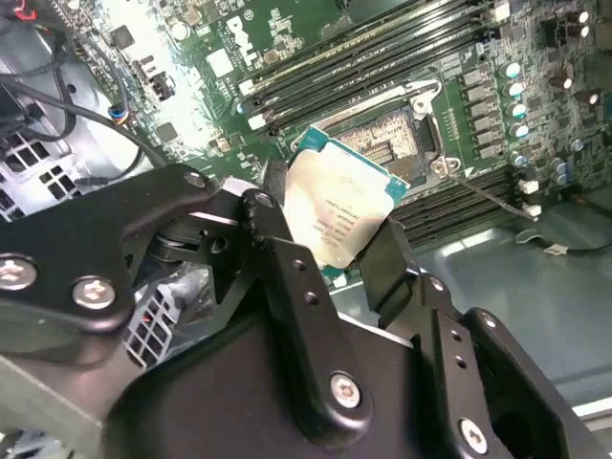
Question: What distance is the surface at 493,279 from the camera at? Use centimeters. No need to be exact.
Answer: 26

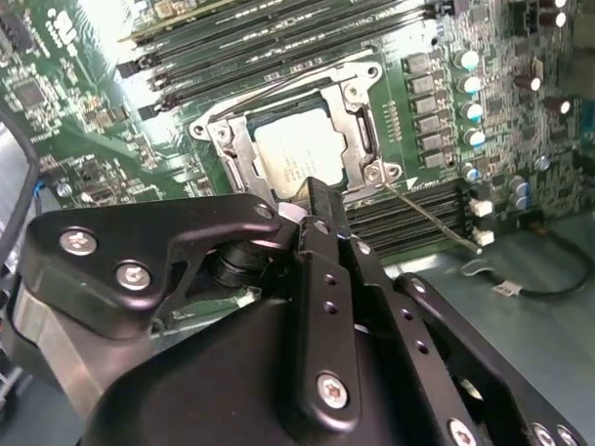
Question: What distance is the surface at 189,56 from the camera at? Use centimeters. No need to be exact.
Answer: 19

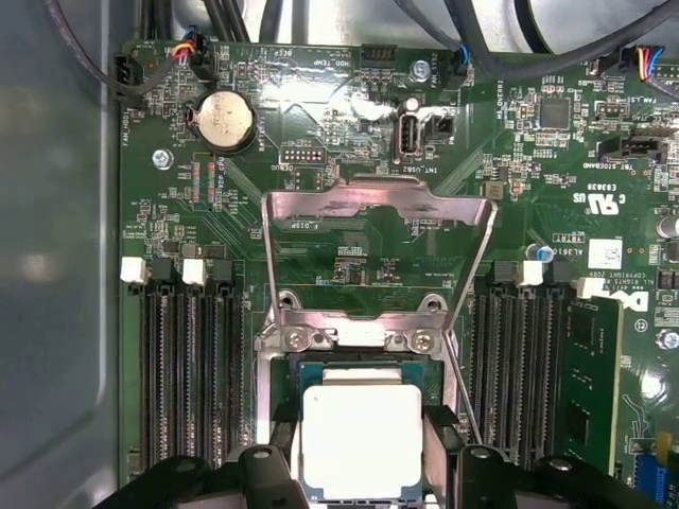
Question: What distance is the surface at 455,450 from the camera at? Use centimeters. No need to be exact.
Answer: 11

